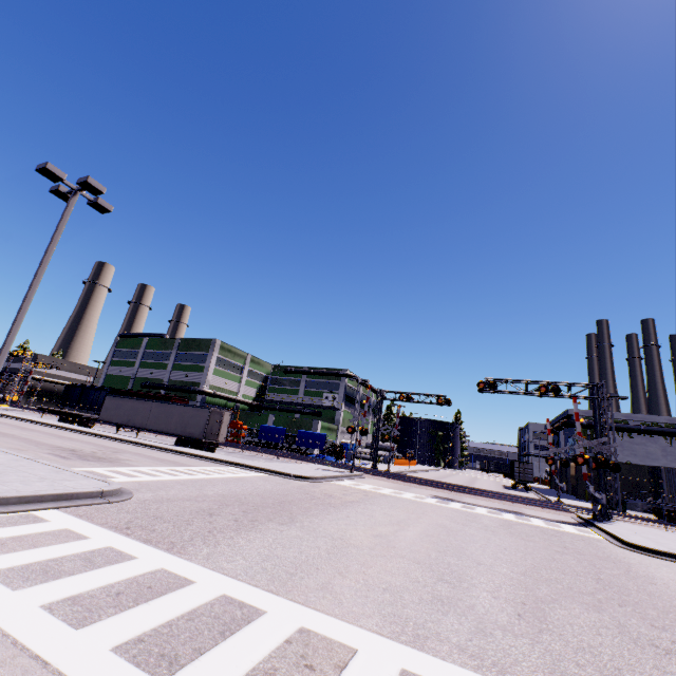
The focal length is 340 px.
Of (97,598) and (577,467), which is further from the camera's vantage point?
(577,467)

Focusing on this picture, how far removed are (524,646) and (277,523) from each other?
6697 millimetres

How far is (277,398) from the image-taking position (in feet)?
211

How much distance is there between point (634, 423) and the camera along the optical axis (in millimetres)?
41156

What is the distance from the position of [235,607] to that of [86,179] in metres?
14.2

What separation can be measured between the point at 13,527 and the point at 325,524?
7526 mm

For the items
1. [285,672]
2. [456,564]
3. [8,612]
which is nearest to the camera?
[285,672]

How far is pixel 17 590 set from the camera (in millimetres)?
4516

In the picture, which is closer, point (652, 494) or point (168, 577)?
point (168, 577)

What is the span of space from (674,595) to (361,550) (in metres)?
8.30

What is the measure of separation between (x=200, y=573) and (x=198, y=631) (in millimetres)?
1809

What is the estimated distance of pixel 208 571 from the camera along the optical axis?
5.98 metres

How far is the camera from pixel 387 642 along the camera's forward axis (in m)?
4.63

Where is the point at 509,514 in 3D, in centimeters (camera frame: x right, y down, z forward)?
(983, 1013, 1936)

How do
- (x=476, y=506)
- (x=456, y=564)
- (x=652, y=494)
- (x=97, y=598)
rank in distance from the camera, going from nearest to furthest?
(x=97, y=598) < (x=456, y=564) < (x=476, y=506) < (x=652, y=494)

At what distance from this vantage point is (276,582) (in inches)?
235

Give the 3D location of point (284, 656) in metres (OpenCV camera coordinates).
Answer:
(-0.63, 3.78, 4.02)

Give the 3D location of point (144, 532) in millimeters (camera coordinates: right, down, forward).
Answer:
(-4260, 4284, 7430)

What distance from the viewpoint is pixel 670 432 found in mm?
38375

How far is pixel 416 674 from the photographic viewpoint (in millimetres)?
4059

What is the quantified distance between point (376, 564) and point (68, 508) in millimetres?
7594

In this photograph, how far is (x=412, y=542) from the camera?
1009 centimetres

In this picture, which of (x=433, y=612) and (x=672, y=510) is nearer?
(x=433, y=612)
